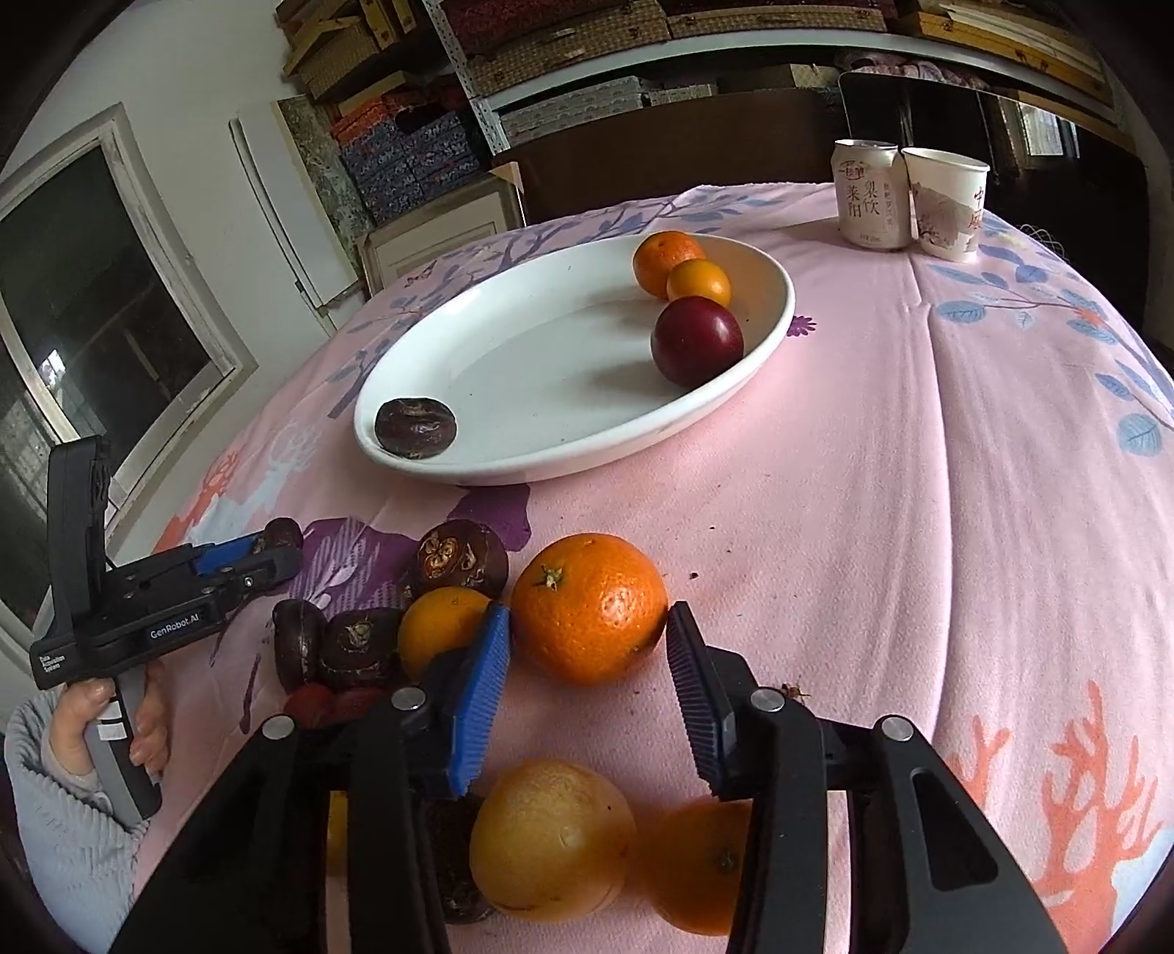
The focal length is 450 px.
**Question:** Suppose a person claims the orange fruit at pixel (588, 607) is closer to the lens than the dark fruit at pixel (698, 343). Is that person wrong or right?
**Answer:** right

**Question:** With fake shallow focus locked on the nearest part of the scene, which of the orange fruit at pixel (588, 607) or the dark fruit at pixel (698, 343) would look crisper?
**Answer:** the orange fruit

